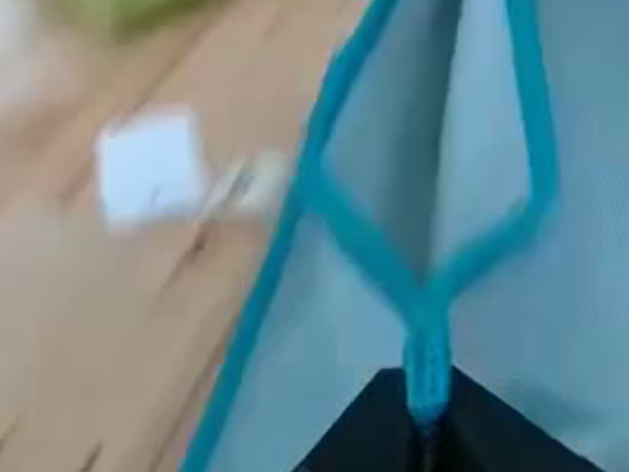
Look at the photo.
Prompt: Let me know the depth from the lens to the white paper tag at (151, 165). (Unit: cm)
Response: 27

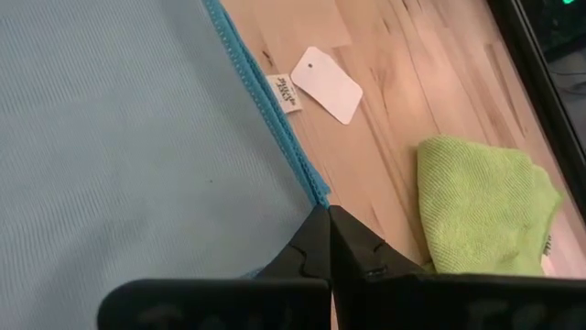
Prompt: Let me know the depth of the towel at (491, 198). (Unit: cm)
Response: 22

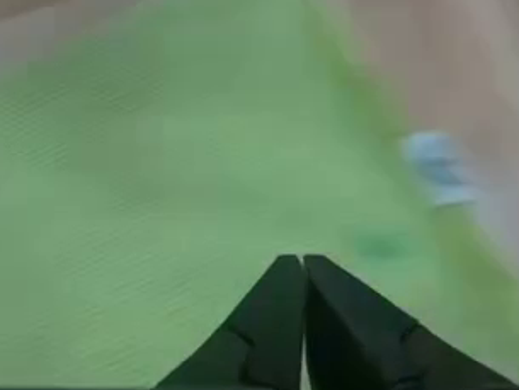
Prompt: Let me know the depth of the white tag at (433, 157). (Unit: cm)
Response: 16

